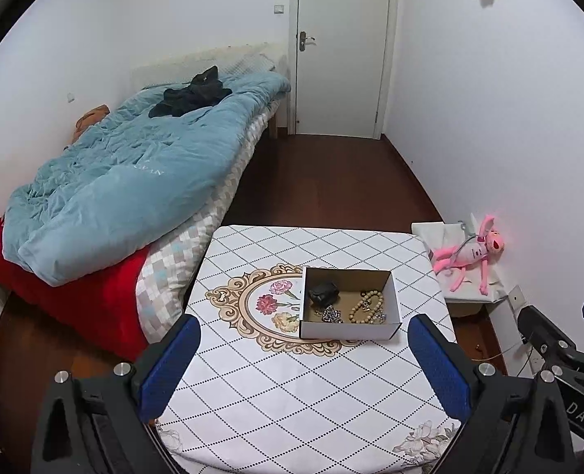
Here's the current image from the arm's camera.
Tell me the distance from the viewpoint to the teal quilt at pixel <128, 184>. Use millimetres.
507 millimetres or so.
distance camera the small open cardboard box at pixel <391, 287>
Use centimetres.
44.9 centimetres from the camera.
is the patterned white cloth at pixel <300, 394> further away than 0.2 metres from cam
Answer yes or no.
Yes.
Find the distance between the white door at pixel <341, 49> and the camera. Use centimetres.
About 170.8 centimetres from the camera.
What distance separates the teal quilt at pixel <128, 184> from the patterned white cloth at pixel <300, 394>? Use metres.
Approximately 0.581 metres.
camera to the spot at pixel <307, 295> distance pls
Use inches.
About 19.9 inches from the camera.
